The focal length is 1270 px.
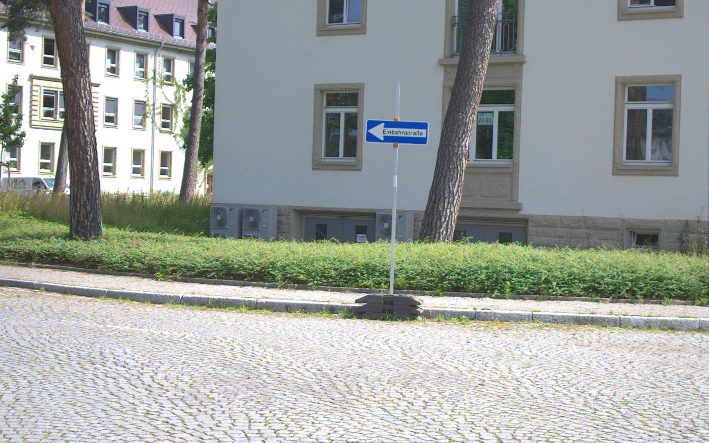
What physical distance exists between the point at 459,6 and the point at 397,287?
1486 cm

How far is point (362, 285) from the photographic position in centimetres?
1806

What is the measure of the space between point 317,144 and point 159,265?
14.8m

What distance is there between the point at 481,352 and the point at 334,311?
4125mm

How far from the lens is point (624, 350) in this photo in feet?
44.2

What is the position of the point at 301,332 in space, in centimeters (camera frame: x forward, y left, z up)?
(1372, 55, -124)

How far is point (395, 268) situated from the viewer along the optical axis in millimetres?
18147

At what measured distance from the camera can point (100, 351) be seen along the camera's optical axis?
1134cm

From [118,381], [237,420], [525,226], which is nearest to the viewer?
[237,420]

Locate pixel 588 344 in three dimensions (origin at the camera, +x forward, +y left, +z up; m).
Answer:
(13.91, -2.60, -1.39)

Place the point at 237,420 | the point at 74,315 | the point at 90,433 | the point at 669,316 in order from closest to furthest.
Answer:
1. the point at 90,433
2. the point at 237,420
3. the point at 74,315
4. the point at 669,316

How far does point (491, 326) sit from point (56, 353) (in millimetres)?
5906

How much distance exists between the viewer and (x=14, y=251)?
21094 millimetres

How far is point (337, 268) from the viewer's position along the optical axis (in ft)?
59.9

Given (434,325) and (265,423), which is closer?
(265,423)

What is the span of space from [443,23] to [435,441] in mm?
24588

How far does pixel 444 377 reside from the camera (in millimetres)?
10478

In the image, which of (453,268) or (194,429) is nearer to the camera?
(194,429)

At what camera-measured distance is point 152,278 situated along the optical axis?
19.1 m

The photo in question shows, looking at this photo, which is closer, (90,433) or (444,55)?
(90,433)

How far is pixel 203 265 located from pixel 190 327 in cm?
526

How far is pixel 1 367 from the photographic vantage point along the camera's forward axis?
10.3 meters

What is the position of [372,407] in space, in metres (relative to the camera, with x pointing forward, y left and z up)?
(8.97, -0.15, -1.34)
